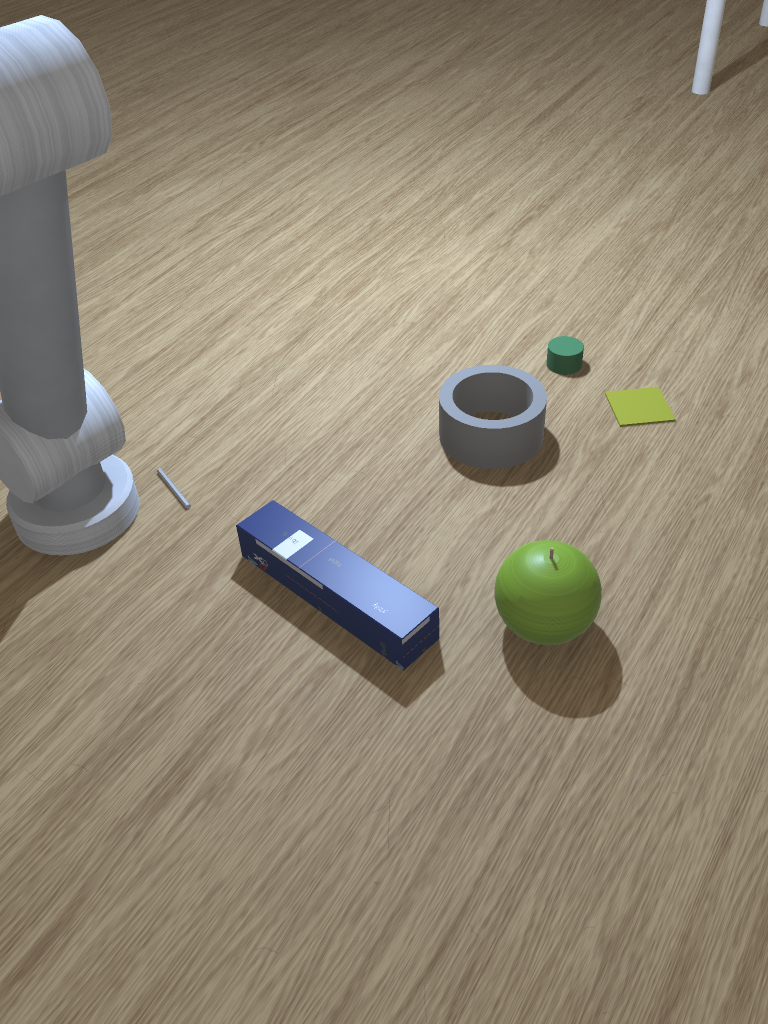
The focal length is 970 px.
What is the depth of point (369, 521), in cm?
86.2
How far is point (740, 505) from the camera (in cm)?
85.7
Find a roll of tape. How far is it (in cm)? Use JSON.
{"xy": [492, 435], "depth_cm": 88.0}
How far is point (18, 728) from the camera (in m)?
0.71
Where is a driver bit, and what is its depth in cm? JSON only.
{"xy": [173, 488], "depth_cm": 90.0}
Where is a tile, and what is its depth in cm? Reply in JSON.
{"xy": [639, 406], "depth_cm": 96.4}
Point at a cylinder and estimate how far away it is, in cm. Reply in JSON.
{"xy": [565, 355], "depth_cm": 99.7}
